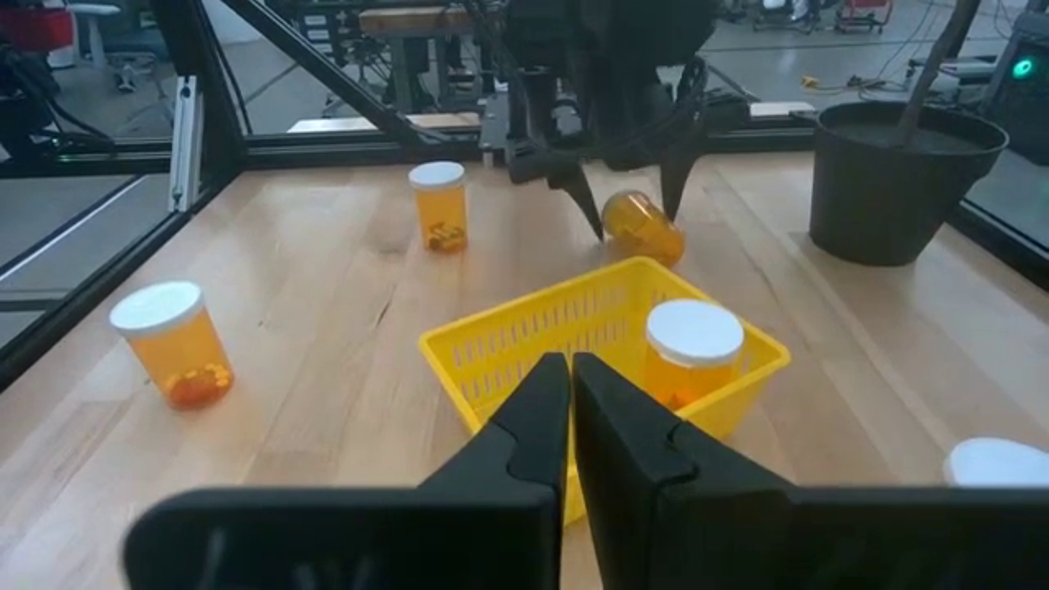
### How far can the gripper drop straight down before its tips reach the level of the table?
0.159 m.

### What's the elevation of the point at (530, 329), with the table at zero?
0.041 m.

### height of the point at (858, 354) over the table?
0.000 m.

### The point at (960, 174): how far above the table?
0.085 m.

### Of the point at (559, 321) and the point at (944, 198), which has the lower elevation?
The point at (559, 321).

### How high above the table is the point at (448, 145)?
0.019 m.

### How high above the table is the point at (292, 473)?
0.000 m.

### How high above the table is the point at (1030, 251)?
0.017 m.

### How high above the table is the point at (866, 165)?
0.085 m.

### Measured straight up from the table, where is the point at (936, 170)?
0.089 m.

